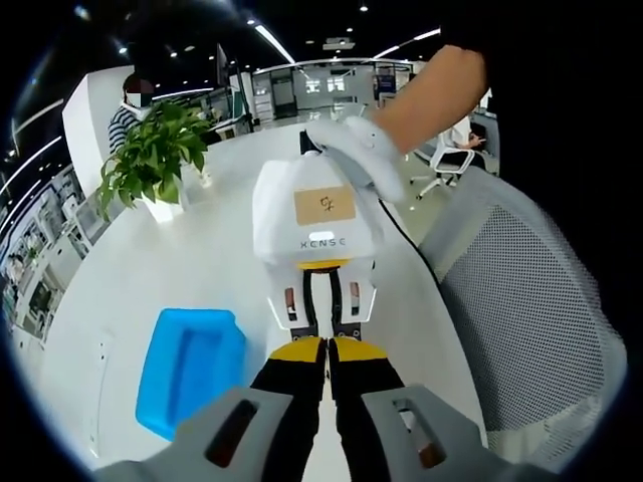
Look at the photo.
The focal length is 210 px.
what is distance of the point at (226, 275) to the camera
Roughly is fine. Don't use digits.

thirty-three centimetres

Is the point at (331, 76) nearer to the point the photo was taken from than the point at (165, 249)? Return a boolean.

false

Which is farther from the spot the photo was taken from, the point at (460, 272) or the point at (443, 388)?

the point at (460, 272)

Which has the larger depth value, the point at (462, 166) or the point at (485, 225)?

the point at (462, 166)

How far is the point at (443, 388) from the point at (462, 166)? Roughly is fine. Don't use digits.

one hundred ninety-two centimetres

Using depth, how far is the point at (485, 225) from the point at (165, 249)? Roughly is fine. Don't use digits.

sixty-two centimetres

